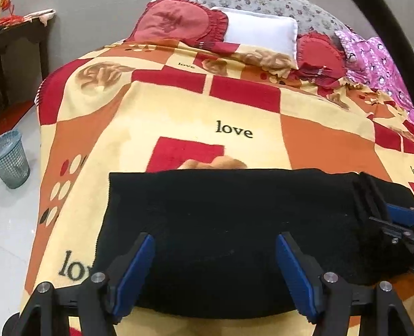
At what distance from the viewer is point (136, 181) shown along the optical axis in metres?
0.169

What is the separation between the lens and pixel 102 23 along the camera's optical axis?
3.383 ft

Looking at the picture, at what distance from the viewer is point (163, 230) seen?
0.479 ft

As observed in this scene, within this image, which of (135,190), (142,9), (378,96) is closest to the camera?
(135,190)

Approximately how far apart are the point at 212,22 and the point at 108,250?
2.875ft

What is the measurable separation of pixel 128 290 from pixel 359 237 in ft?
0.671

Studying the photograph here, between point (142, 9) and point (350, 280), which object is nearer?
point (350, 280)

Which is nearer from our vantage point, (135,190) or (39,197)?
(135,190)

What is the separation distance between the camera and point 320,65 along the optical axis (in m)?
0.724

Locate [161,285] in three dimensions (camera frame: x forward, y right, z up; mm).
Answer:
(119, -31, -77)

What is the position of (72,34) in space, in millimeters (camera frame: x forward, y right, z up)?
(1057, -1005, 1017)

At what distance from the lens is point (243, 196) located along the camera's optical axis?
173mm

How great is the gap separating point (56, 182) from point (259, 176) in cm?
35.1

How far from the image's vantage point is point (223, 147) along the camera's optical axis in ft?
0.865

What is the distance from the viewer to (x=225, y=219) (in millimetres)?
159

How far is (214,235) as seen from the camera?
147 mm

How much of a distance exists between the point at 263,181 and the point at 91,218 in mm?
164
